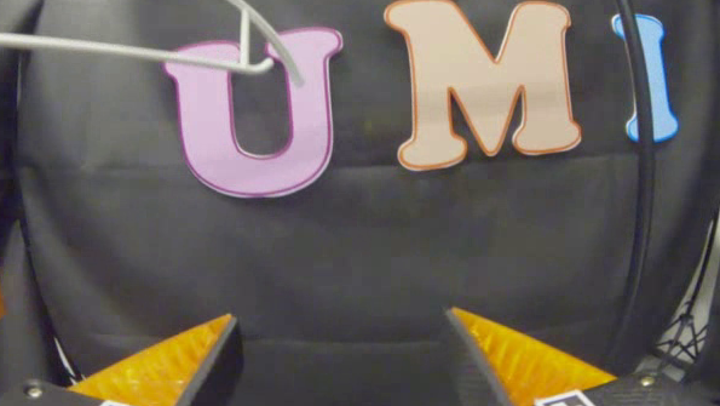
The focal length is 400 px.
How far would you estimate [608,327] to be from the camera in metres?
0.63

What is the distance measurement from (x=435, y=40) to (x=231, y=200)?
421mm

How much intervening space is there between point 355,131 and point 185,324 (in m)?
0.47

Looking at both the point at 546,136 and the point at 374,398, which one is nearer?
the point at 546,136

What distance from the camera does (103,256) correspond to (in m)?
0.55

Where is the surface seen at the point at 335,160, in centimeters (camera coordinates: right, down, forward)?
(-3.6, -7.2, 57.4)

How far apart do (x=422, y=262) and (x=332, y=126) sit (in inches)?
10.93

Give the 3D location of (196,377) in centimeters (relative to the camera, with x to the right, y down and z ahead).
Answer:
(-4.9, 6.3, 10.1)

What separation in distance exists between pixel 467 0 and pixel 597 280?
608 mm

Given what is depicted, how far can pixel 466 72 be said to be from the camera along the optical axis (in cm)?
54.0

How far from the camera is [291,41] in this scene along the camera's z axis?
0.54m

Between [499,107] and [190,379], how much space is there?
574mm

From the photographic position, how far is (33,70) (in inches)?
19.17

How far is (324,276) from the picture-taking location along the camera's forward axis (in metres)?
0.60

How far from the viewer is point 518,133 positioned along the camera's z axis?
56.4 cm

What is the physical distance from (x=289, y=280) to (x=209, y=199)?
19.4 cm

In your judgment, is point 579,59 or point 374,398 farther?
point 374,398

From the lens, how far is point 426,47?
52.8 cm

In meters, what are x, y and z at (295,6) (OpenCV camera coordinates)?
(-0.099, -0.350, 0.531)

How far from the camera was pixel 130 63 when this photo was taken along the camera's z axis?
0.52 meters

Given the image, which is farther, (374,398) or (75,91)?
(374,398)
